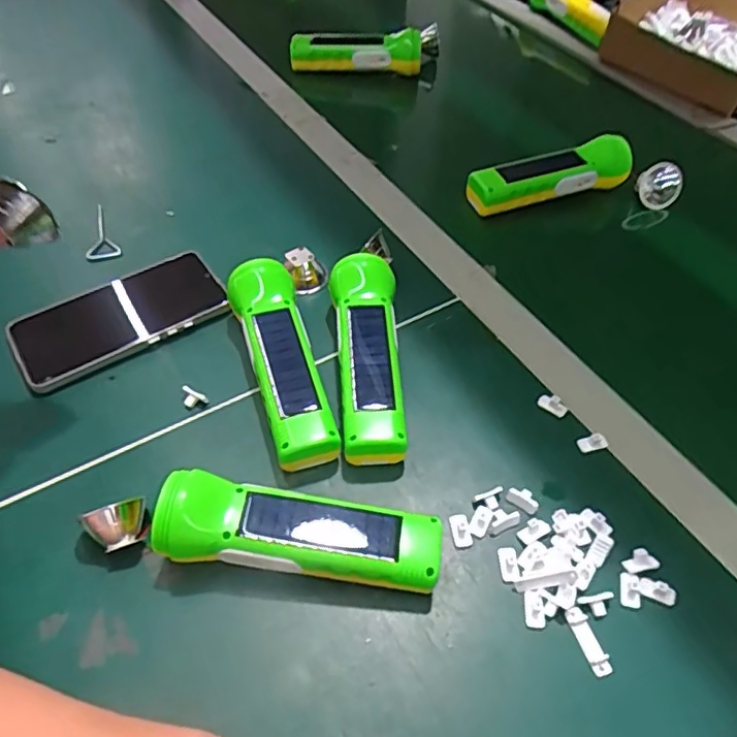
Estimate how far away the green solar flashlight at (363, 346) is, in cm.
44.7
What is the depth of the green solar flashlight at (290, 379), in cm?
43.8
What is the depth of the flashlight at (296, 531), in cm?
35.9
